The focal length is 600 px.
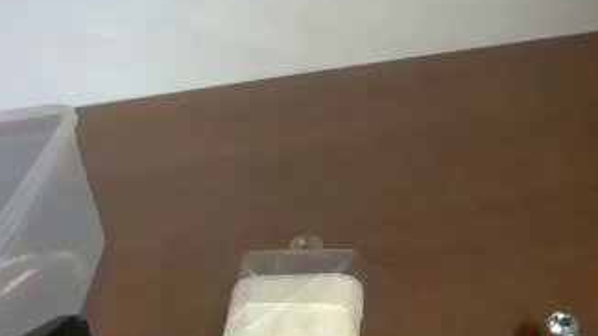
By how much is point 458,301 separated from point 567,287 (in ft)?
0.206

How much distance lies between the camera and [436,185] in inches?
16.85

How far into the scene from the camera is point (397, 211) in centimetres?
41.1

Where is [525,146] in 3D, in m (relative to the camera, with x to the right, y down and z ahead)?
(0.177, -0.016, 0.451)

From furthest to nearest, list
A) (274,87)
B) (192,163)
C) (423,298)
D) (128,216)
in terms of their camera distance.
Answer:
(274,87) → (192,163) → (128,216) → (423,298)

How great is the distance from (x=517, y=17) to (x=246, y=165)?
13.08 inches

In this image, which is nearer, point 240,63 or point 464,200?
point 464,200

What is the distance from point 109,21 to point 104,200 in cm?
20.3

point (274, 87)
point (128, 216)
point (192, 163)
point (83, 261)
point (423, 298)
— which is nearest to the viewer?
point (423, 298)

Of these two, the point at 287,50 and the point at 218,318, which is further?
the point at 287,50

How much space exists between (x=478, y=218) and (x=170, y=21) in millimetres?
365

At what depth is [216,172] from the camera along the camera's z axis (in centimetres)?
49.1

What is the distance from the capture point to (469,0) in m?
0.593

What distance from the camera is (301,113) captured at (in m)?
0.556

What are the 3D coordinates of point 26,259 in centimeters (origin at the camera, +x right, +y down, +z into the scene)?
(-12.8, 4.3, 30.8)

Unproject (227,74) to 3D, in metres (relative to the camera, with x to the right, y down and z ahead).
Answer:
(-0.071, -0.097, 0.628)

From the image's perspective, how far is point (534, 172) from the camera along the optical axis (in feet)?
1.382

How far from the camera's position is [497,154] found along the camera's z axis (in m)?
0.450

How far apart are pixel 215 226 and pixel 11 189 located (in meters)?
0.129

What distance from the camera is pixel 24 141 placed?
0.387m

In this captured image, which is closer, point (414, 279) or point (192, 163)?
point (414, 279)

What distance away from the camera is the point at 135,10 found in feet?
1.935

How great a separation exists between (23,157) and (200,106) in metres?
0.225
